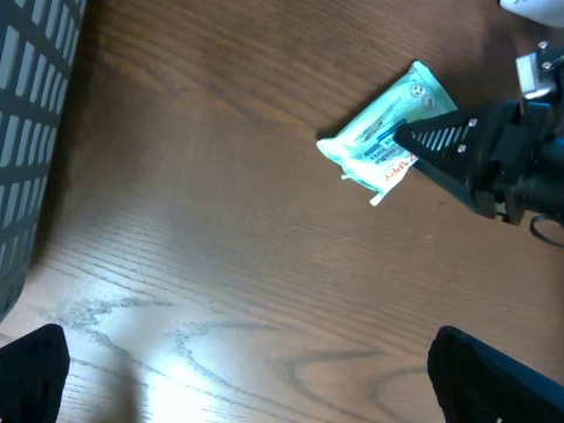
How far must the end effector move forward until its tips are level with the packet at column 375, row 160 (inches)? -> 10.1
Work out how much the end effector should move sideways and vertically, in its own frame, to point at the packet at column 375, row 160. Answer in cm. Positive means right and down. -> (+11.7, +3.6)
